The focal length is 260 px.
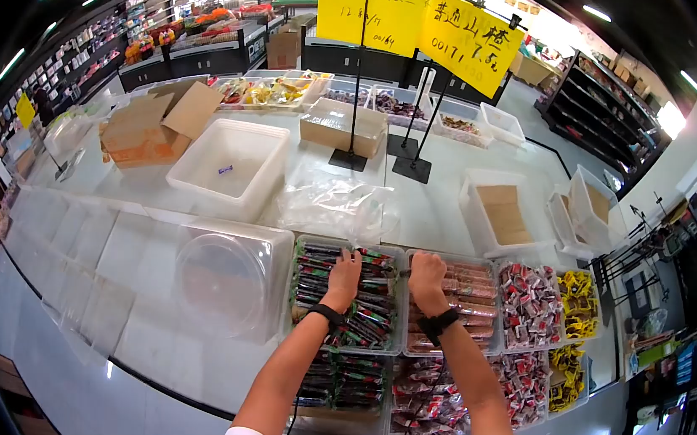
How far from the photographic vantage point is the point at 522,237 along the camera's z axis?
80.0cm

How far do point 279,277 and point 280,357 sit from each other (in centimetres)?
28.5

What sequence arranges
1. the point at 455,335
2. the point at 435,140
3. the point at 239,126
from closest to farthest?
the point at 455,335, the point at 239,126, the point at 435,140

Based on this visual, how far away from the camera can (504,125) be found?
139.3cm

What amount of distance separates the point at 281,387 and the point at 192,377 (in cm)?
55.4

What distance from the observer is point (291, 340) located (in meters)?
0.368

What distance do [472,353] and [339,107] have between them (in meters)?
0.935

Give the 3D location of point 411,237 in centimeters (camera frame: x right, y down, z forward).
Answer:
(19.3, 6.1, 77.7)

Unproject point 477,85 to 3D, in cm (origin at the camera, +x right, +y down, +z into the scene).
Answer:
(32.9, -34.8, 54.5)

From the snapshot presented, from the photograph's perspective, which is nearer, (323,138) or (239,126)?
(239,126)

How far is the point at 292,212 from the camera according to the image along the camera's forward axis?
2.483 feet

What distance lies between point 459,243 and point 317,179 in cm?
50.3

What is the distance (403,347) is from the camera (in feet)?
1.816

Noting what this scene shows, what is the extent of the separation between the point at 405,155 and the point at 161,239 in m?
0.989

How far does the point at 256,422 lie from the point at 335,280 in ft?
1.145

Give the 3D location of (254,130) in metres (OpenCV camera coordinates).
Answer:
(-0.290, -0.270, 0.728)

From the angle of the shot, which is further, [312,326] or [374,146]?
[374,146]

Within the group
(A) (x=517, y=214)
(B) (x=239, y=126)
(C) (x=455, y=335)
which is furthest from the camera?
(A) (x=517, y=214)

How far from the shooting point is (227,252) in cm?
51.0

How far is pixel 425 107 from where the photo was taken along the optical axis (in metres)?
1.309

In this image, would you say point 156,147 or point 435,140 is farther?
point 435,140

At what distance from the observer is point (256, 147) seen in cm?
88.5

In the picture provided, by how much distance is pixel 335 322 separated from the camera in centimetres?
44.4
